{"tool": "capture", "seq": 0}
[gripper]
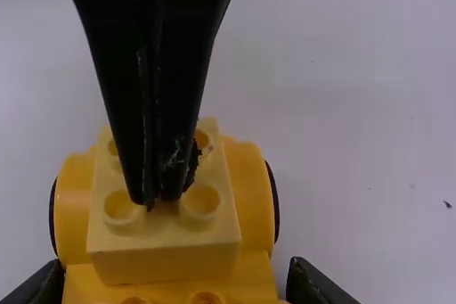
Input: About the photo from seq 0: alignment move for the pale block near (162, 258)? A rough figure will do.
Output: left: 4 millimeters, up: 19 millimeters
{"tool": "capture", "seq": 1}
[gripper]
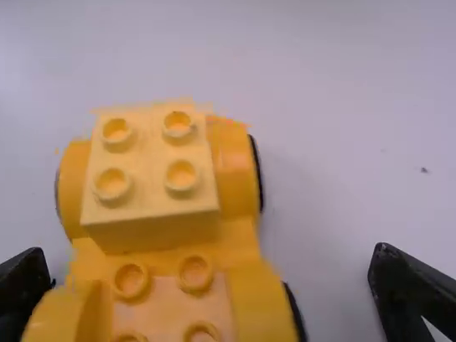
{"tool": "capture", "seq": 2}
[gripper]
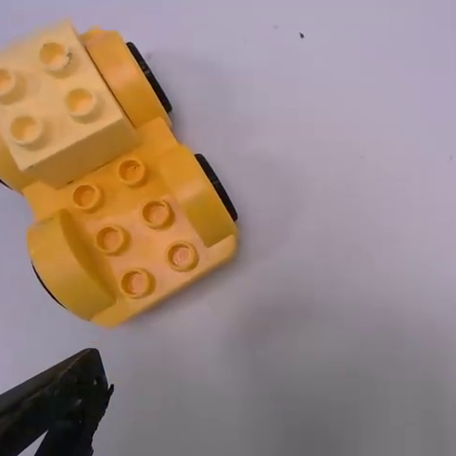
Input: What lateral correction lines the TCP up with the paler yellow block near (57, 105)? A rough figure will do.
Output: left: 66 millimeters
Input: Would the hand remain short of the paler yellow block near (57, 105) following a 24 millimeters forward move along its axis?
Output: yes
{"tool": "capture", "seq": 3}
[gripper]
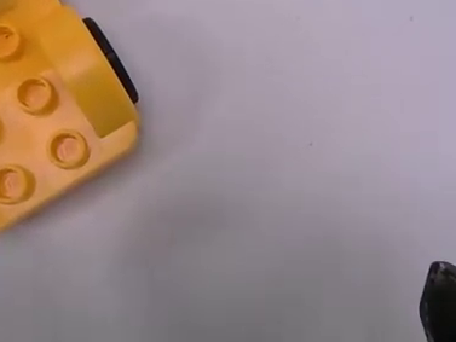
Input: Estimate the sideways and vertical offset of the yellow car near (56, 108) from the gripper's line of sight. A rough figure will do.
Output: left: 33 millimeters, up: 24 millimeters
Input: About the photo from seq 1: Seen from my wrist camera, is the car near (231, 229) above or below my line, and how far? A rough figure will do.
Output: up: 15 millimeters
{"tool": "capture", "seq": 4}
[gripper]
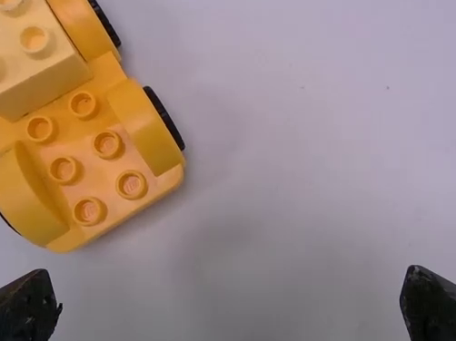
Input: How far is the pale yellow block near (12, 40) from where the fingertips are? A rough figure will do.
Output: 96 millimeters
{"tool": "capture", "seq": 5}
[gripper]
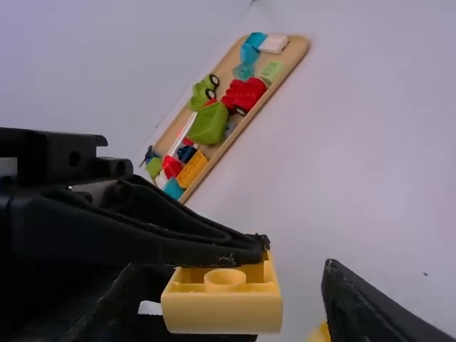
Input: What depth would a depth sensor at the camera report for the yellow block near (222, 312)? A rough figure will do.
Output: 72 millimeters
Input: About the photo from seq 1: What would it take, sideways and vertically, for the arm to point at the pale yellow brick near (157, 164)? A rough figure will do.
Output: left: 13 millimeters, up: 33 millimeters
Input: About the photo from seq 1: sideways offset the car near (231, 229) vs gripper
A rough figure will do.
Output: right: 6 millimeters
